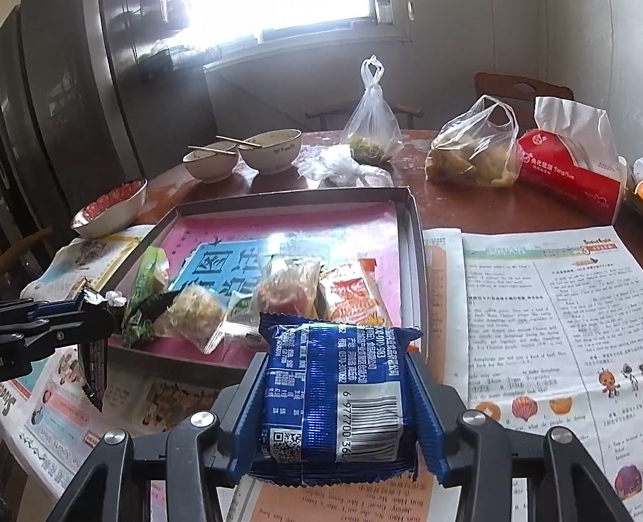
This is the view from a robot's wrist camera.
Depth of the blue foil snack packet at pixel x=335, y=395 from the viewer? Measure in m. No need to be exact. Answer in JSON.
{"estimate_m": 0.10}
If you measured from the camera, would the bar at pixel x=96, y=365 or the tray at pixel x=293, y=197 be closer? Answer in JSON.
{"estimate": "bar"}
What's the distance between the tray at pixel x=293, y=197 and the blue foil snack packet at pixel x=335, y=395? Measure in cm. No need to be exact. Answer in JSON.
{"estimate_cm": 29}
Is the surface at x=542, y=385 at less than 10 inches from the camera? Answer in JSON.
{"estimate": true}
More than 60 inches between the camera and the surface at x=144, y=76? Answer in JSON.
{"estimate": false}
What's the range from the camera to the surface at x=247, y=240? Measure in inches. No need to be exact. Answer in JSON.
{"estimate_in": 13}
